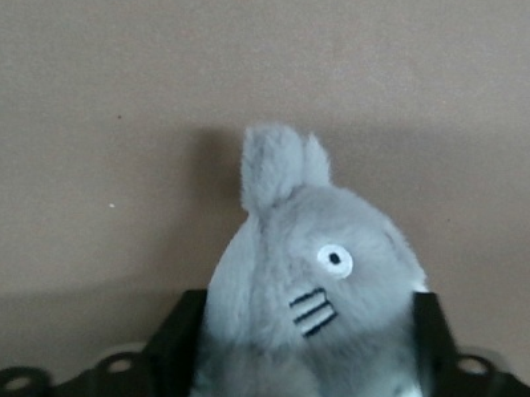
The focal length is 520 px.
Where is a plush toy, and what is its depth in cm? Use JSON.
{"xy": [307, 353], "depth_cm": 13.3}
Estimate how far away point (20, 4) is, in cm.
15.0
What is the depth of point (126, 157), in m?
0.166
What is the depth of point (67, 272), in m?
0.161
